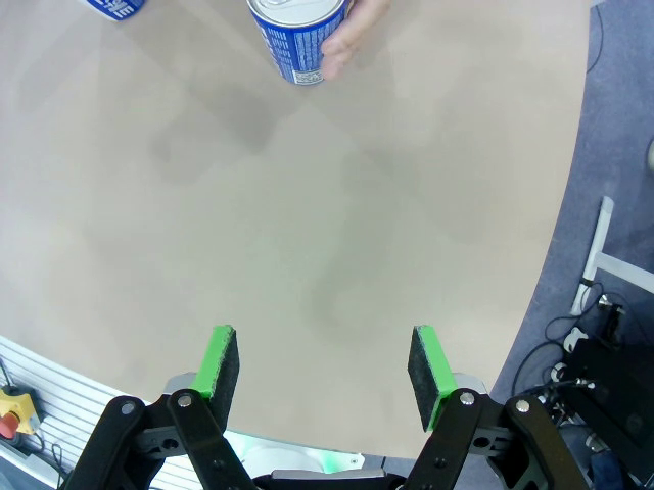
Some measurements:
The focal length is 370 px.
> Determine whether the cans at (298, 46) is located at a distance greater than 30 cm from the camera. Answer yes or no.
no
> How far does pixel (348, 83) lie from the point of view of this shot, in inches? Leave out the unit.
11.3
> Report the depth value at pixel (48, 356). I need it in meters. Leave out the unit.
0.333
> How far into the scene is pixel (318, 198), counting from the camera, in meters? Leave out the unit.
0.309
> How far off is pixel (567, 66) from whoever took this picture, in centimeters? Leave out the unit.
28.8
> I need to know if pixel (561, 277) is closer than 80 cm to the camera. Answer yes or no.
no
